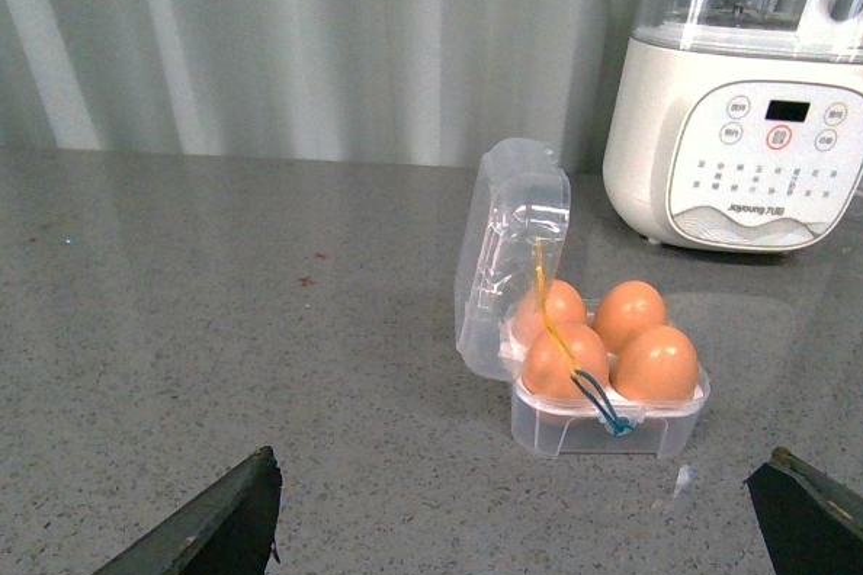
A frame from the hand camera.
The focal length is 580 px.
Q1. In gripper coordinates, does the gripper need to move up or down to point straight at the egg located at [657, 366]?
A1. down

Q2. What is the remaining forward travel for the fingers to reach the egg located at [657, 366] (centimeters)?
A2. around 15.6 cm

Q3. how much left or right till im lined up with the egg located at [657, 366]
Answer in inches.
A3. right 3.3 in

